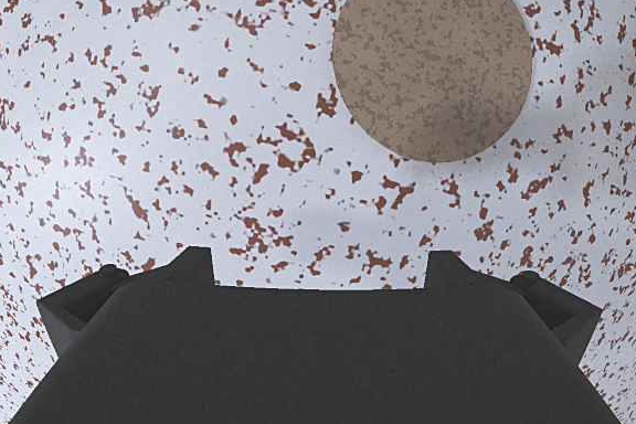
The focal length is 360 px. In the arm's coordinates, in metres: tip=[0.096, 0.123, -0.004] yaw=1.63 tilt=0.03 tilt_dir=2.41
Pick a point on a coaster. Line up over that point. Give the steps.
Coaster: at (432, 57)
Spot straight below the gripper: (317, 200)
Gap right in the image ≈ 0.048 m
Gap up in the image ≈ 0.066 m
Image right, in the arm's axes = (cos(yaw), sin(yaw)) = (cos(1.63), sin(1.63)) = (-0.059, 0.998)
Image up, in the arm's axes = (-sin(yaw), cos(yaw)) = (-0.998, -0.059)
Move = gap right * image right + gap up * image up = 0.048 * (-0.059, 0.998) + 0.066 * (-0.998, -0.059) = (-0.069, 0.044) m
Target = tip + move = (0.096, 0.123) + (-0.069, 0.044) = (0.027, 0.167) m
Length of the move = sqrt((-0.069)^2 + 0.044^2) = 0.082 m
Lined up before the move (within 0.02 m)? 0.082 >= 0.02, so no
